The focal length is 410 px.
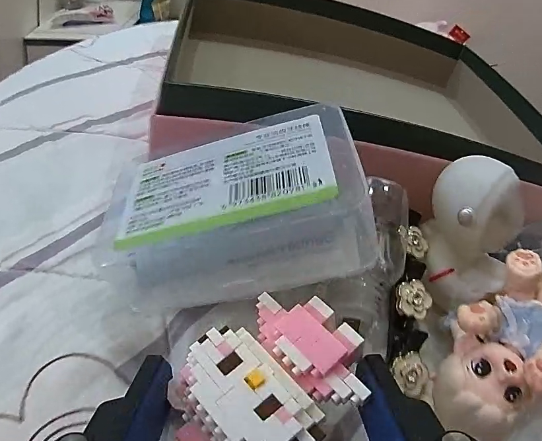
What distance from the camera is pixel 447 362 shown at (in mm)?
131

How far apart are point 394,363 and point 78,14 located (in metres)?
1.243

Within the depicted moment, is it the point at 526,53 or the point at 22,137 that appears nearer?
the point at 22,137

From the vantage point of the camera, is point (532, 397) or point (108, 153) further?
point (108, 153)

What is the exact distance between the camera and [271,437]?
9.0cm

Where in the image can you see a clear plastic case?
[243, 207]

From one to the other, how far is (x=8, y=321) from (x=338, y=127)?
0.131m

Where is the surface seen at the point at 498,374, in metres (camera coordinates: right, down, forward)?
(0.079, 0.051, 0.117)

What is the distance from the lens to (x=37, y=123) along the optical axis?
0.651 feet

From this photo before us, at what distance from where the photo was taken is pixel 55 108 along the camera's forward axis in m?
0.213

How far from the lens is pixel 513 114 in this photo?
29.9 centimetres

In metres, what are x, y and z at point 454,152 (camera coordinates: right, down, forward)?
(0.087, -0.034, 0.178)

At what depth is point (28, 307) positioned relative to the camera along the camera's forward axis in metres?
0.122

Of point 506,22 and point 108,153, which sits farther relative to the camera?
point 506,22

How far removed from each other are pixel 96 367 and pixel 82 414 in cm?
1.7

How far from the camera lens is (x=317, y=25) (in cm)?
34.7

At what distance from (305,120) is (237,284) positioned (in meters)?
0.061

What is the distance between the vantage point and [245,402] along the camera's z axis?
0.097 metres
